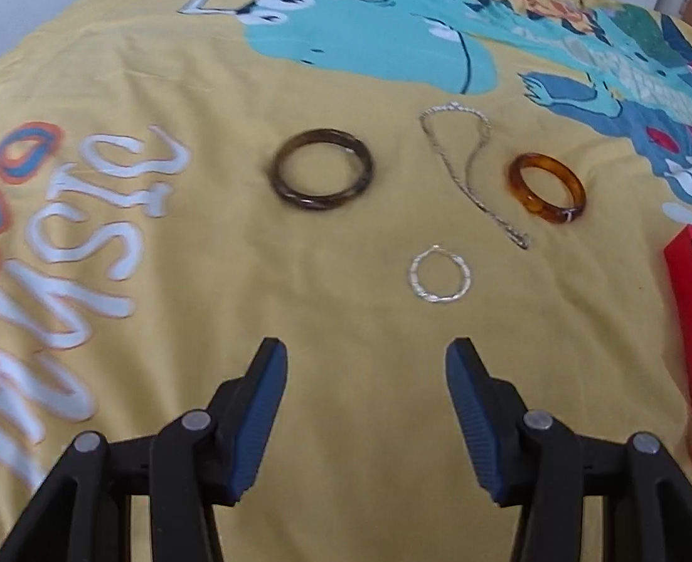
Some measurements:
The picture puts point column 287, row 293 at a depth of 21.9 cm.
Out of point column 300, row 389 and point column 398, row 41, the one further from the camera is point column 398, row 41.
The distance from the camera to point column 435, row 88 comes out to 34.9 cm.
Comparing point column 234, row 209 with point column 460, row 54, the nearer to the camera is point column 234, row 209.
The range from the camera to point column 197, row 226 is 23.5 cm.
The vector from point column 197, row 226 to point column 287, row 293 has a length of 7.6 cm.
